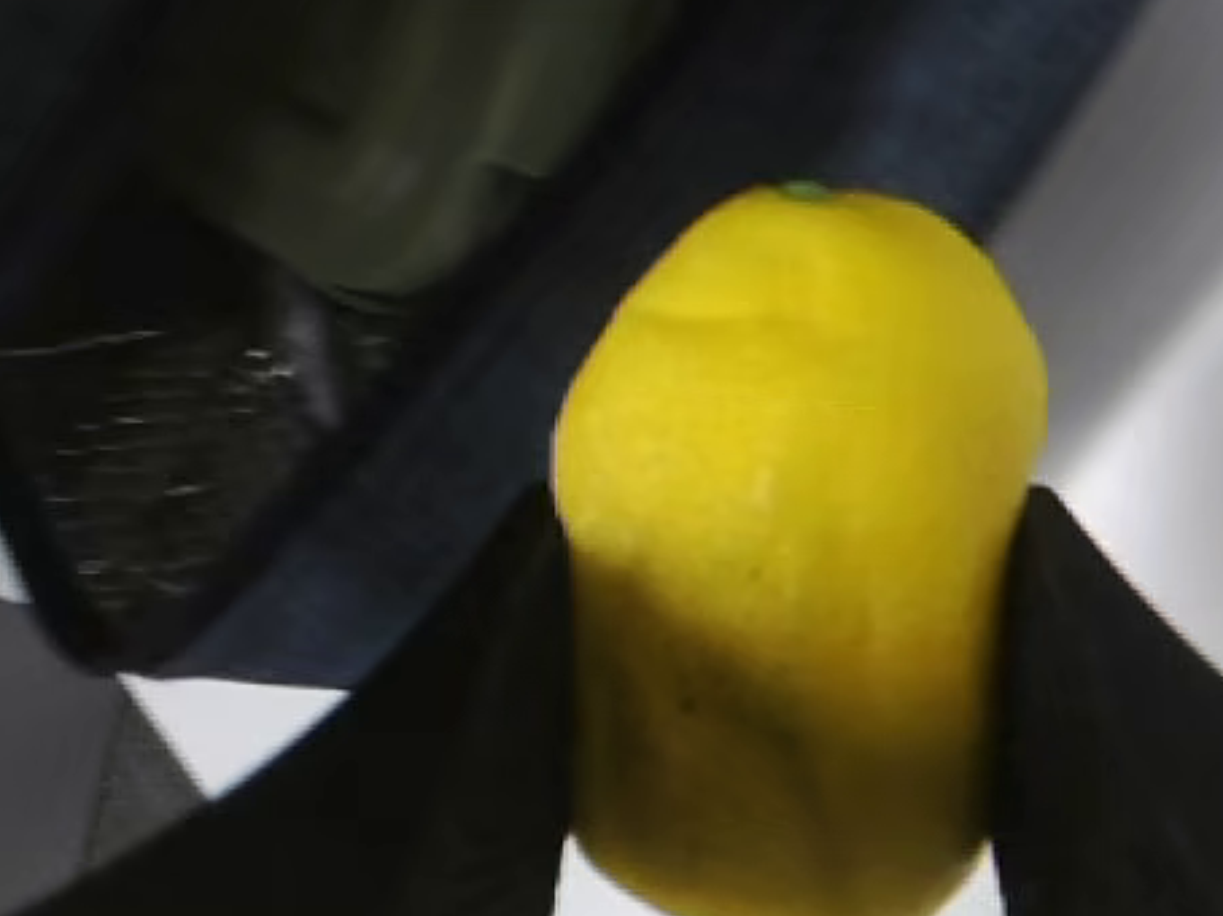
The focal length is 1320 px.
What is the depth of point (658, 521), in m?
0.096
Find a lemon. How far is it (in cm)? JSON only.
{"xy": [804, 424], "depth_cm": 9.5}
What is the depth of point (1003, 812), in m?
0.105
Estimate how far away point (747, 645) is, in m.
0.094
